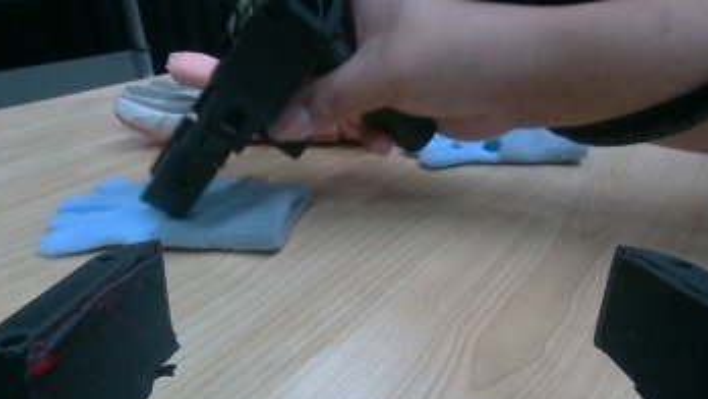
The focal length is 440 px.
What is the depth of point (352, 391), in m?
0.155
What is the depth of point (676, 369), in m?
0.073
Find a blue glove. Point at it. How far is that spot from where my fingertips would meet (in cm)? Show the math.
Where the fingertips would meet: at (379, 274), depth ≈ 11.4 cm
Blue glove: at (247, 210), depth ≈ 23.9 cm
Ahead = object depth - fingertip depth = 23.9 - 11.4 = 12.5 cm
Right of the fingertips ≈ -6.1 cm
Down from the fingertips ≈ -2.6 cm
Total distance = sqrt(ahead^2 + right^2 + down^2) = sqrt(12.5^2 + (-6.1)^2 + (-2.6)^2) = 14.1 cm
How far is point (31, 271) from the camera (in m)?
0.208
